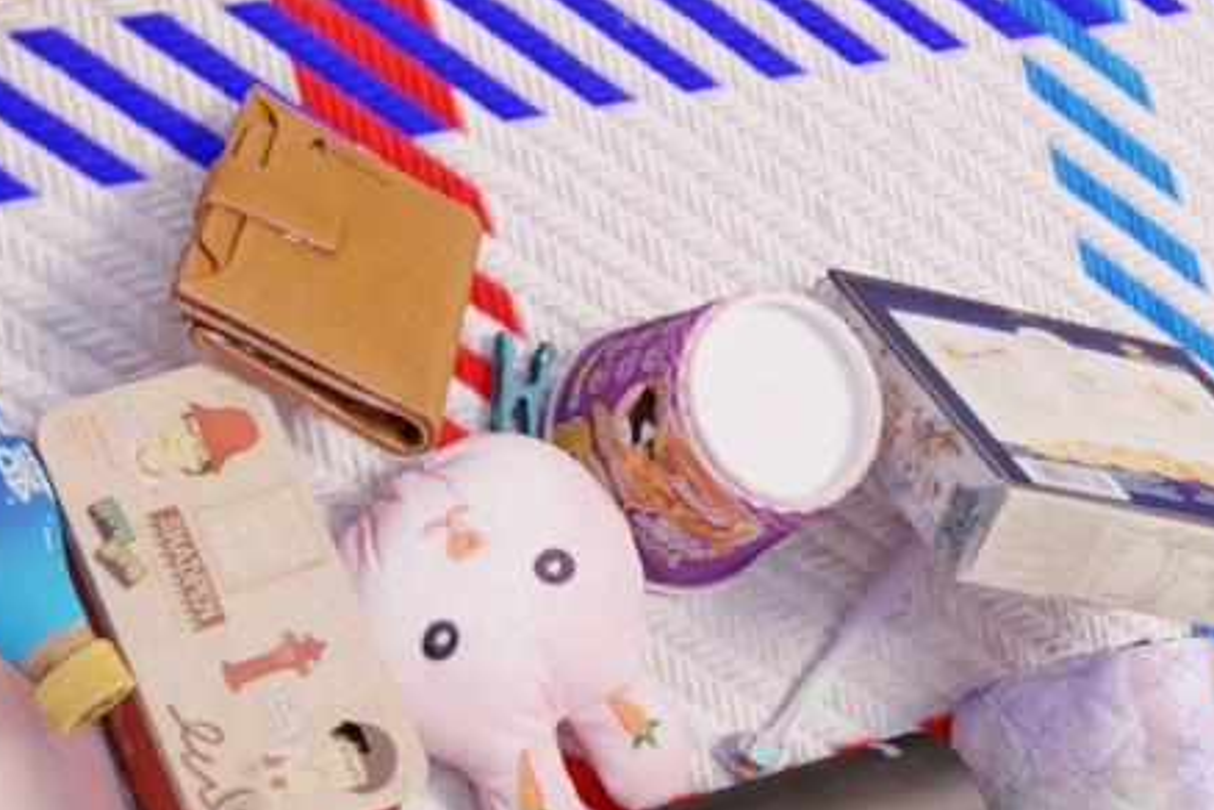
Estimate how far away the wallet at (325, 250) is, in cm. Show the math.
Edges: (196, 200), (460, 346)
True size ≈ 10.8 cm
Size in the image = √((460 − 196)² + (346 − 200)²) = 302 px
Focal length ≈ 2540 px
Distance from the camera = focal length × true size / size in the image = 2540 × 10.8 / 302 = 90.8 cm
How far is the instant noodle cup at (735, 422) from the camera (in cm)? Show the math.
Edges: (610, 493), (850, 328)
True size ≈ 11.0 cm
Size in the image = √((850 − 610)² + (493 − 328)²) = 291 px
Distance from the camera = focal length × true size / size in the image = 2540 × 11.0 / 291 = 96.0 cm
